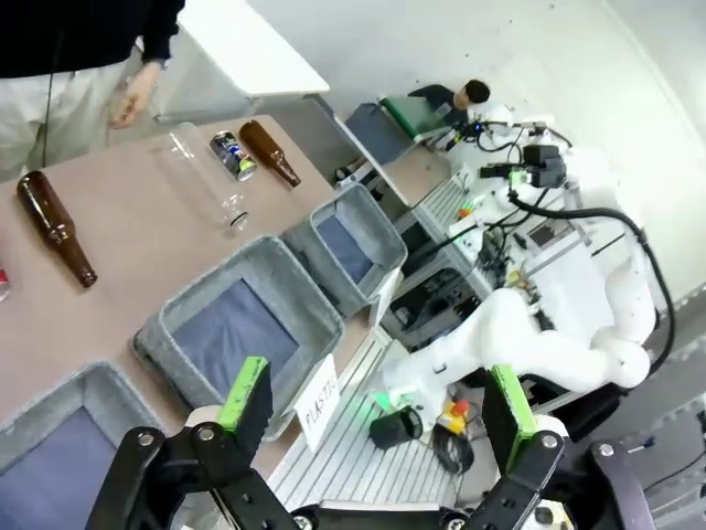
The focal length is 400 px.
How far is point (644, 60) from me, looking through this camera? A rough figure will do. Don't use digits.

Two hundred forty-seven centimetres

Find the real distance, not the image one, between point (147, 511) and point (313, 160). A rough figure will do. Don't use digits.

Two hundred eighty-five centimetres

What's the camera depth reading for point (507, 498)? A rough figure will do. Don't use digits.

Seven centimetres

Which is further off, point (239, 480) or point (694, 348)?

Point (694, 348)

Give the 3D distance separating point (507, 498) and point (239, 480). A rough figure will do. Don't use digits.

Six centimetres

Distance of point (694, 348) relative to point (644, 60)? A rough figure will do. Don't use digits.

Two hundred forty-eight centimetres

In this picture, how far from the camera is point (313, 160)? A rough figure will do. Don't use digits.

Two hundred seventy-nine centimetres

